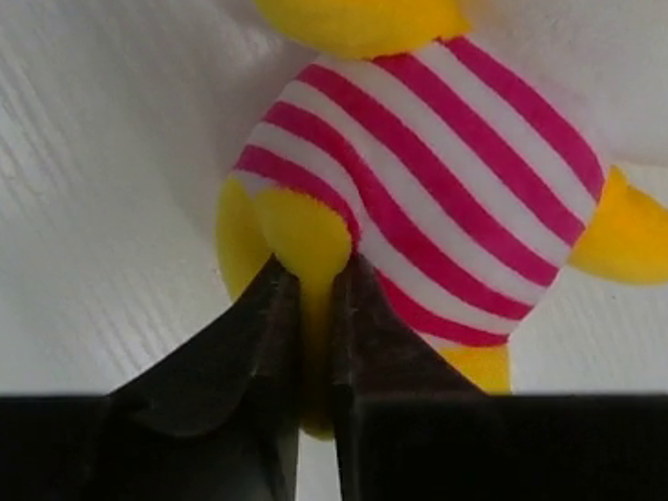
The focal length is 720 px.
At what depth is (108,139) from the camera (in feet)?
0.615

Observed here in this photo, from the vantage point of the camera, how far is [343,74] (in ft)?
0.468

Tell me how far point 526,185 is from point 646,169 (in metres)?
0.100

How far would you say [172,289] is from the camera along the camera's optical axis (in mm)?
204

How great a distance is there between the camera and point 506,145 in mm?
137

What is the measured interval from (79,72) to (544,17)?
11.6cm

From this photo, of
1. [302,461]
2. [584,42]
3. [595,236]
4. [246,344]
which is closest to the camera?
[246,344]

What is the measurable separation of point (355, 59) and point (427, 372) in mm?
78

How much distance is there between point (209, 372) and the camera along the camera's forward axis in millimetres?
87

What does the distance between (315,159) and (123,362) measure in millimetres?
102

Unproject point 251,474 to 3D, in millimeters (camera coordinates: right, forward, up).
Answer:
(-8, 68, -21)

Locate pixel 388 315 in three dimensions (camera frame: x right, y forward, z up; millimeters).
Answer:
(8, 107, -9)

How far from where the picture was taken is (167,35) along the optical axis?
0.595 feet

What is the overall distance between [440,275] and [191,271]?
8.5 cm

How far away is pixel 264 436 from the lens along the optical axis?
78mm

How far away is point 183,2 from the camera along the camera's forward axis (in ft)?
0.589

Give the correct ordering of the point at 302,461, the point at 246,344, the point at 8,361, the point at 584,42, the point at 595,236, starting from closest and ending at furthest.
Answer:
1. the point at 246,344
2. the point at 584,42
3. the point at 595,236
4. the point at 8,361
5. the point at 302,461

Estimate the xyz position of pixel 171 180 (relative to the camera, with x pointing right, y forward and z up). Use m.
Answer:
(-0.044, 0.194, 0.019)

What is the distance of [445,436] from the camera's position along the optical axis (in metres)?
0.034

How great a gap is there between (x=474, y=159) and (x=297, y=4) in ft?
0.149

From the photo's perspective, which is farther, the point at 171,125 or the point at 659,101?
the point at 171,125

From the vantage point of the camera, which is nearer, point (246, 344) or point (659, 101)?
point (246, 344)

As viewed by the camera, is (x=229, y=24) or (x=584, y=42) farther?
(x=229, y=24)
